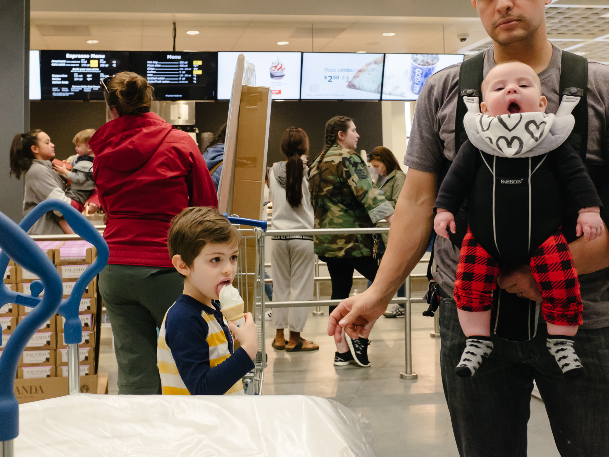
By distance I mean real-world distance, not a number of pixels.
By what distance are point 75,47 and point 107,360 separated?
4.94m

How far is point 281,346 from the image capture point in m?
4.78

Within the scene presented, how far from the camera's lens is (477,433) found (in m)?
1.31

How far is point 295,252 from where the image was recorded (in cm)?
454

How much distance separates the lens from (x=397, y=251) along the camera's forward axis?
1389 millimetres

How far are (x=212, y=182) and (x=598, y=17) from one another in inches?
271

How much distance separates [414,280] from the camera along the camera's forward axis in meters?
7.75

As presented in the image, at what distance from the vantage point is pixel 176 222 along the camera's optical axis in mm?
1900

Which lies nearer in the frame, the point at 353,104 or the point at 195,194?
the point at 195,194

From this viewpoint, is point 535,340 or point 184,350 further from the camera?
point 184,350

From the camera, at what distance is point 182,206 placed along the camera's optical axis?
8.59 feet

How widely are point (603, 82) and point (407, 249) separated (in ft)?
1.85

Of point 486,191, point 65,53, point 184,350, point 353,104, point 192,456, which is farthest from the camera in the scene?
point 353,104

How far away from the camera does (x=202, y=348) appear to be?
1.67m

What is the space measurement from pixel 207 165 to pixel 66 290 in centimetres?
129

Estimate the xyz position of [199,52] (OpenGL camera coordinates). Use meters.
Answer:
(-1.20, 2.02, -6.48)

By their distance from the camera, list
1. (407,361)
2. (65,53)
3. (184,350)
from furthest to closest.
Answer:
1. (65,53)
2. (407,361)
3. (184,350)

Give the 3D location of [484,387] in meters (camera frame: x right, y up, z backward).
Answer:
(0.42, -0.37, -1.29)

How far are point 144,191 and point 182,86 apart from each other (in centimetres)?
432

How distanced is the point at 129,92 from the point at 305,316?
103 inches

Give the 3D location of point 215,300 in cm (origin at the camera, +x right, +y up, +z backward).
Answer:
(-29, -24, -187)

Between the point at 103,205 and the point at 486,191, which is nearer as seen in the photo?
the point at 486,191

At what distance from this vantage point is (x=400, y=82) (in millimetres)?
7006
